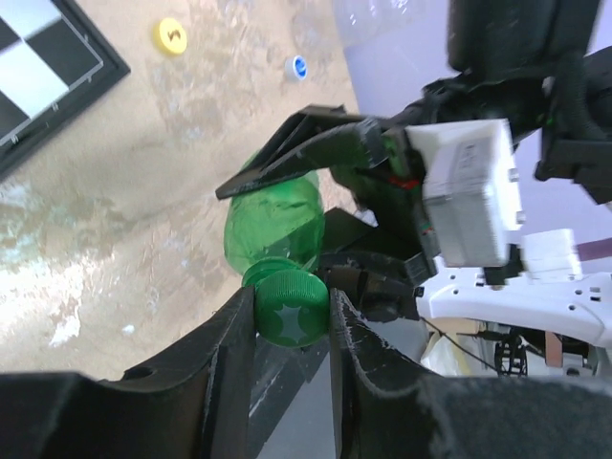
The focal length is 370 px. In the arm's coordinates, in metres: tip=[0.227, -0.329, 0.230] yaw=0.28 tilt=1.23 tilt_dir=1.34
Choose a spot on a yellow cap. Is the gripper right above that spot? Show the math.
Yellow cap: at (170, 35)
Spot straight below the gripper: (64, 286)
Offset right in the image ≈ 0.062 m
Offset up in the image ≈ 0.227 m
Image right, in the arm's axes = (cos(yaw), sin(yaw)) = (cos(0.28), sin(0.28)) = (0.961, 0.276)
Image up, in the arm's axes = (-sin(yaw), cos(yaw)) = (-0.276, 0.961)
Move = offset right * image right + offset up * image up = 0.062 * (0.961, 0.276) + 0.227 * (-0.276, 0.961) = (-0.003, 0.235) m
Target = tip + move = (0.227, -0.329) + (-0.003, 0.235) = (0.224, -0.094) m
Distance to move = sqrt((-0.003)^2 + 0.235^2) = 0.235 m
Lined up (within 0.02 m)? 0.235 >= 0.02, so no
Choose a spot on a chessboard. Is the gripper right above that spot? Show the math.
Chessboard: at (60, 66)
Spot straight below the gripper: (64, 286)
Offset right in the image ≈ -0.024 m
Offset up in the image ≈ 0.151 m
Image right, in the arm's axes = (cos(yaw), sin(yaw)) = (cos(0.28), sin(0.28)) = (0.961, 0.276)
Image up, in the arm's axes = (-sin(yaw), cos(yaw)) = (-0.276, 0.961)
Move = offset right * image right + offset up * image up = -0.024 * (0.961, 0.276) + 0.151 * (-0.276, 0.961) = (-0.065, 0.138) m
Target = tip + move = (0.227, -0.329) + (-0.065, 0.138) = (0.162, -0.191) m
Distance to move = sqrt((-0.065)^2 + 0.138^2) = 0.153 m
Lined up (within 0.02 m)? 0.153 >= 0.02, so no
